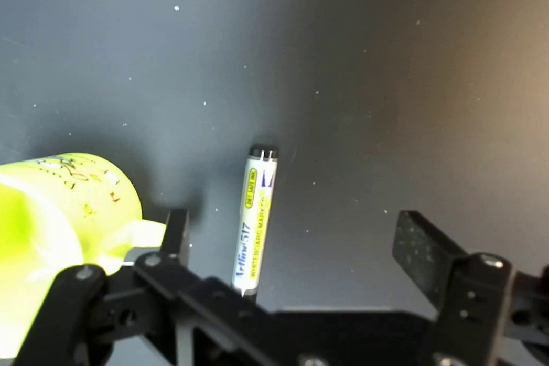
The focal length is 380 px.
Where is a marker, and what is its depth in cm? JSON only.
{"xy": [255, 219], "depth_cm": 24.3}
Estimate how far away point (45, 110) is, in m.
0.251
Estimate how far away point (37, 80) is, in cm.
24.8
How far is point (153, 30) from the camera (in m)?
0.237
